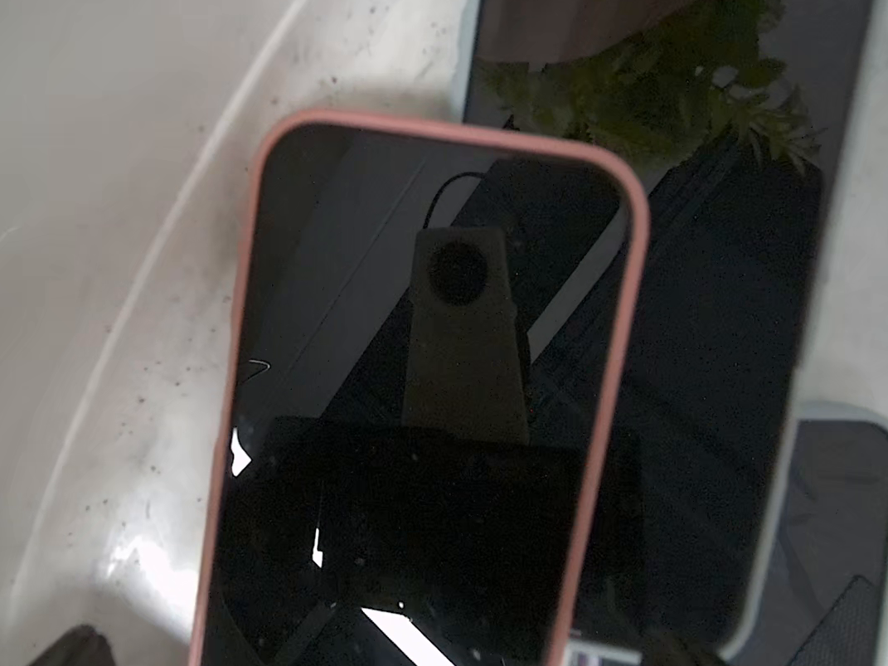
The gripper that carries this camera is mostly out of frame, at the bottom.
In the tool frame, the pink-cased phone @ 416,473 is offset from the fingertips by 0.7 cm to the right, 1.6 cm up and 2.3 cm forward.
